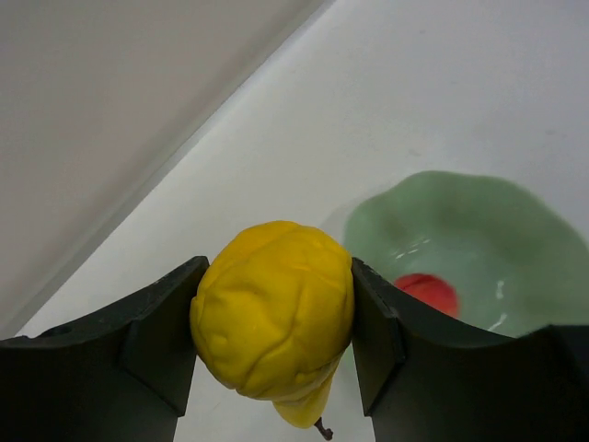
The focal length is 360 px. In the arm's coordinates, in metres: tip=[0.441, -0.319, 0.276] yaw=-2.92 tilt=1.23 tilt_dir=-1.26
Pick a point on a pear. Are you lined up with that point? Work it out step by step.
Pear: at (271, 322)
Spot straight below the gripper: (276, 266)
Offset right in the picture ≈ 0.010 m
Offset up in the picture ≈ -0.026 m
Picture right, in the arm's axes = (cos(yaw), sin(yaw)) = (cos(-2.92), sin(-2.92)) = (-0.976, -0.220)
Picture up, in the arm's axes = (-sin(yaw), cos(yaw)) = (0.220, -0.976)
Move = offset right × picture right + offset up × picture up = 0.010 × (-0.976, -0.220) + (-0.026) × (0.220, -0.976) = (-0.015, 0.023) m
Goal = tip + move = (0.441, -0.319) + (-0.015, 0.023) = (0.426, -0.296) m
Distance to move = √((-0.015)² + 0.023²) = 0.027 m
Lined up (within 0.02 m)? 0.027 ≥ 0.02, so no
